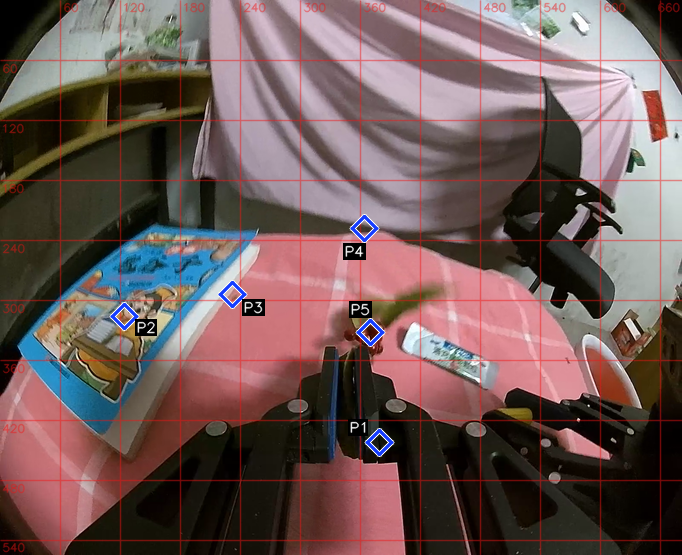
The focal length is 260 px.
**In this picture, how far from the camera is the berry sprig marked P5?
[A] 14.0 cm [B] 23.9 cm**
[A] 14.0 cm

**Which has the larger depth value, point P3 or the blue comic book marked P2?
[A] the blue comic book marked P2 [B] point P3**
[B] point P3

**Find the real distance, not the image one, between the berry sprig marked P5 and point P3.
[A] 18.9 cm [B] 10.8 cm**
[B] 10.8 cm

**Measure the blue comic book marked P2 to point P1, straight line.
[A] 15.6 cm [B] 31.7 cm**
[A] 15.6 cm

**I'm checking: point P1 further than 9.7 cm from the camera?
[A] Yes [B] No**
[B] No

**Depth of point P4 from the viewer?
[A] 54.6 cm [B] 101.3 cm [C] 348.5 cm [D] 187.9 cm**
[B] 101.3 cm

